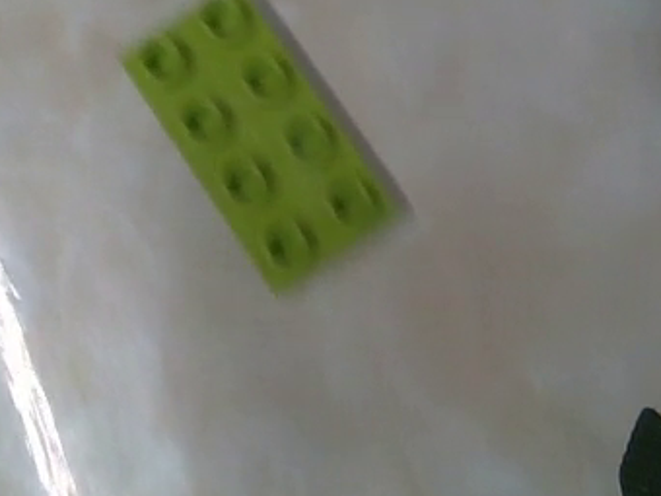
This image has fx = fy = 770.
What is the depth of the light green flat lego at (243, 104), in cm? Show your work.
Actual size ≈ 6.4 cm
Edge pixels: (182, 14), (345, 253)
Apparent size = √((345 − 182)² + (253 − 14)²) = 289 px
Distance = focal length × actual size / apparent size = 770 × 6.4 / 289 = 17.1 cm
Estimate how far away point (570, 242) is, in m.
0.17
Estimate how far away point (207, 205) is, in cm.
17.5
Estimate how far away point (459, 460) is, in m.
0.17
